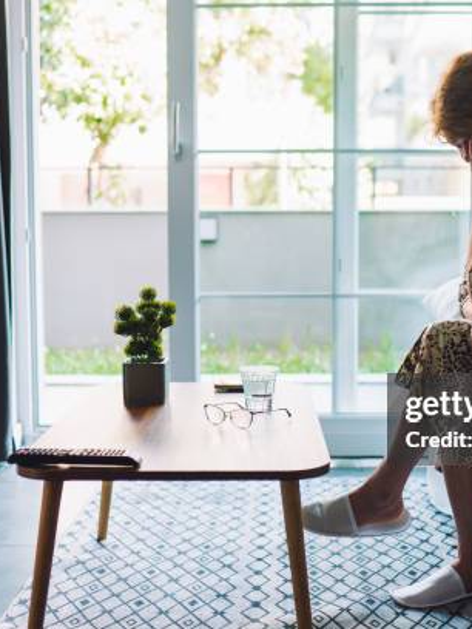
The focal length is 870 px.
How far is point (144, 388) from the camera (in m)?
2.197
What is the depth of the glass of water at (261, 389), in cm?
213.5
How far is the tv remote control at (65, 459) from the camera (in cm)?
167.6
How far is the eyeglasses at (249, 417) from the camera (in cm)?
212.5
